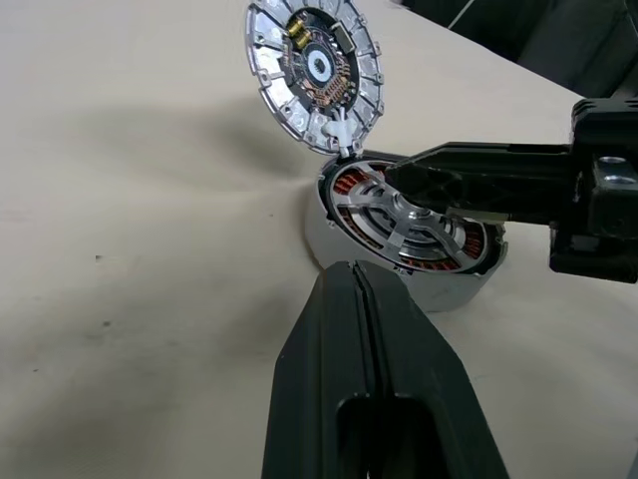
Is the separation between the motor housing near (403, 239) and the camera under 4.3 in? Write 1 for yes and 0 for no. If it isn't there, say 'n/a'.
0
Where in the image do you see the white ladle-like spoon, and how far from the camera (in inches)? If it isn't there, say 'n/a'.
n/a
